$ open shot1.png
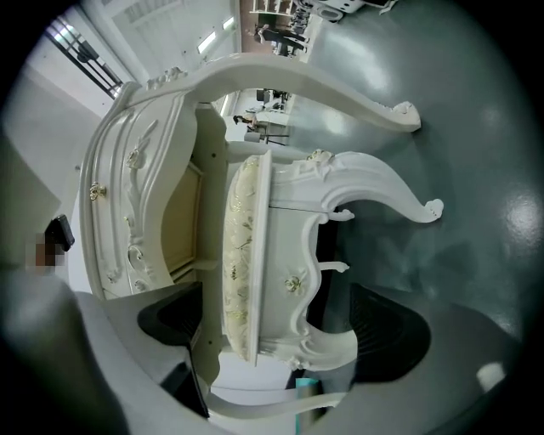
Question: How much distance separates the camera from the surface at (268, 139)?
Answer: 222.0 centimetres

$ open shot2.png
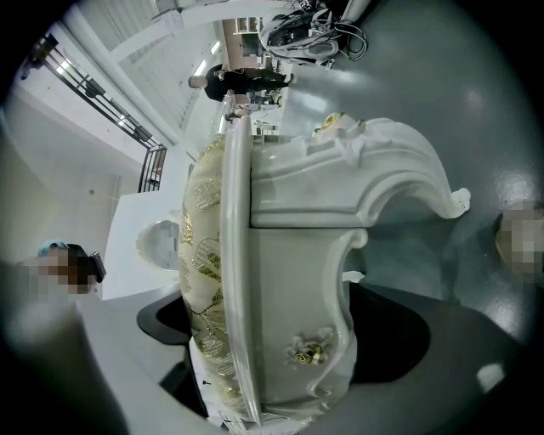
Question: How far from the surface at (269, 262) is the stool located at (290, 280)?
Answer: 1.4 centimetres

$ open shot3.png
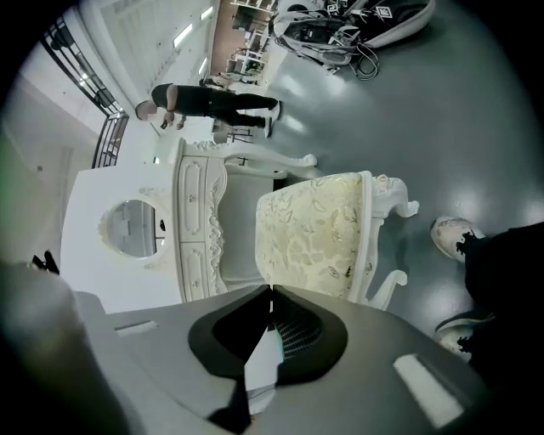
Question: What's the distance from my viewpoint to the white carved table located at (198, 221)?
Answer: 54.9 centimetres

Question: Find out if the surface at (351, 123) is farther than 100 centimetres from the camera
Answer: no

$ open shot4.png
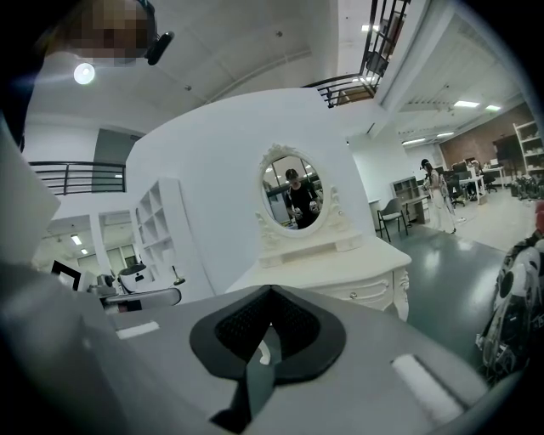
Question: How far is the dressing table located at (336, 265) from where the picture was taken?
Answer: 60.9 centimetres

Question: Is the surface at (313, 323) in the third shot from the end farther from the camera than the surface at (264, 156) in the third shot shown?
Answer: no

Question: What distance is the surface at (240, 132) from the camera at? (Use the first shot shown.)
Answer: 316.6 centimetres

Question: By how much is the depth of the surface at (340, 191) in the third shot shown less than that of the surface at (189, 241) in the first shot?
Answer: 32.9 centimetres

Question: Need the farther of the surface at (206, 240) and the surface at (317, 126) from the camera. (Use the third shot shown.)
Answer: the surface at (317, 126)

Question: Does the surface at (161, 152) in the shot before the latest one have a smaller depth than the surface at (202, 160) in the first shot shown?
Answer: no

